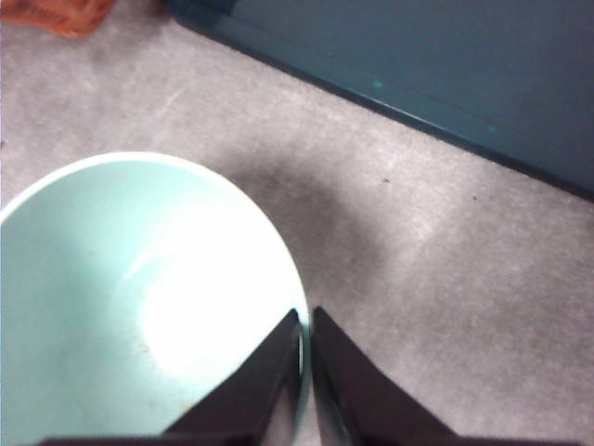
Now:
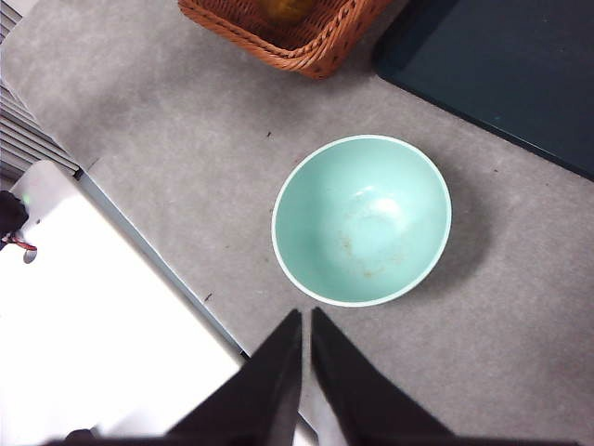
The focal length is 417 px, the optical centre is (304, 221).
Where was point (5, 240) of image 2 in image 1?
out of view
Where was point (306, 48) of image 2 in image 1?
out of view
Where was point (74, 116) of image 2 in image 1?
out of view
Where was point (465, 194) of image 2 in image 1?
[341, 229]
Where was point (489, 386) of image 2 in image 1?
out of view
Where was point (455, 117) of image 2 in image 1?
[309, 87]
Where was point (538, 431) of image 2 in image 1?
out of view
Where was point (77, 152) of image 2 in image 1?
out of view
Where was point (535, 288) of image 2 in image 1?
[480, 401]
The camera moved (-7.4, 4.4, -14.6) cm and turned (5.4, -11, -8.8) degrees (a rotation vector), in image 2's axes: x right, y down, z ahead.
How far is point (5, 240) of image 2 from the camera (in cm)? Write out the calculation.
In image 1: out of view, so can't triangulate
Estimated depth ≈ 45.8 cm
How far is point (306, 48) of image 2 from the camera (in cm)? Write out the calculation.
In image 1: out of view, so can't triangulate
Estimated depth ≈ 32.8 cm
